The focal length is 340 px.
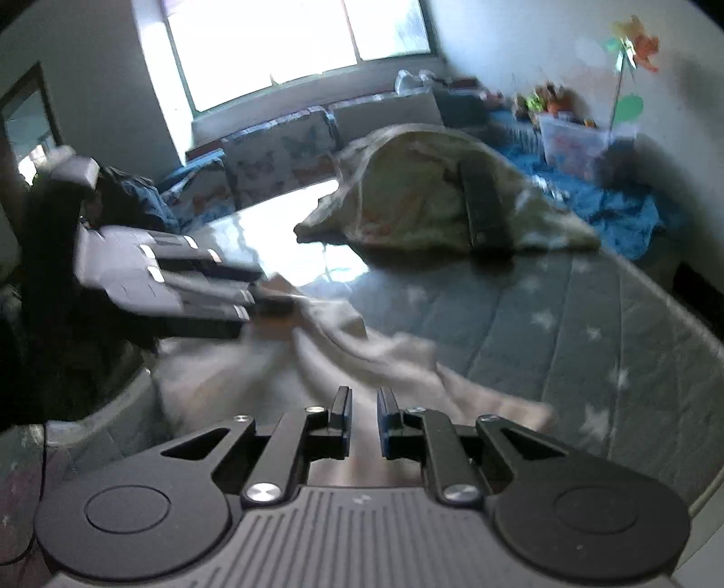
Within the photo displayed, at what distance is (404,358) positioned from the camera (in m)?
0.206

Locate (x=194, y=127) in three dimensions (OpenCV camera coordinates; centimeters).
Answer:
(-131.9, -145.5, 210.8)

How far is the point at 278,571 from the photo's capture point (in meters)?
0.037

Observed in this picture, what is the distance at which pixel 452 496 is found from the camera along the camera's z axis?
0.054 m

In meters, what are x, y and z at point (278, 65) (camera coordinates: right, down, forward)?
(-0.677, -2.007, 2.116)

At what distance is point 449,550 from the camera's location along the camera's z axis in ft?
0.136

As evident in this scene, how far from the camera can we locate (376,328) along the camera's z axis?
0.879 ft

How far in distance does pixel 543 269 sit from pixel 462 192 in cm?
13.5

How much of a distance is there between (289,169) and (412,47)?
1.812 m

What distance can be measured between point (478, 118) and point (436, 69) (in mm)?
949

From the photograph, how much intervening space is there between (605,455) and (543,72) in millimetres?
2006

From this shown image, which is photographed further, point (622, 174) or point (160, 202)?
point (160, 202)

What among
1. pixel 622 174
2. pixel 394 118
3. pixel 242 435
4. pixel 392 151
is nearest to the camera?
pixel 242 435

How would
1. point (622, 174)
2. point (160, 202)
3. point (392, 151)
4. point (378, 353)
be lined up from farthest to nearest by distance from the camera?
point (160, 202)
point (622, 174)
point (392, 151)
point (378, 353)

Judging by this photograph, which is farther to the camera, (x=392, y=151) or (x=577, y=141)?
(x=577, y=141)

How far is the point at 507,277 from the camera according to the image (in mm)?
279

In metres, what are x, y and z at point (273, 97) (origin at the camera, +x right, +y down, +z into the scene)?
(-0.684, -1.662, 2.146)

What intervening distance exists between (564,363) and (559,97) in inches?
70.03

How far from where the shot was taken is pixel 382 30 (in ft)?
6.876

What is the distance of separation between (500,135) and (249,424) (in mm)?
2077

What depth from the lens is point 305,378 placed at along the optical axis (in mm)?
217

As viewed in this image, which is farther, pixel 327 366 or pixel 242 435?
pixel 327 366

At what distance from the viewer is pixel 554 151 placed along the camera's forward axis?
47.29 inches
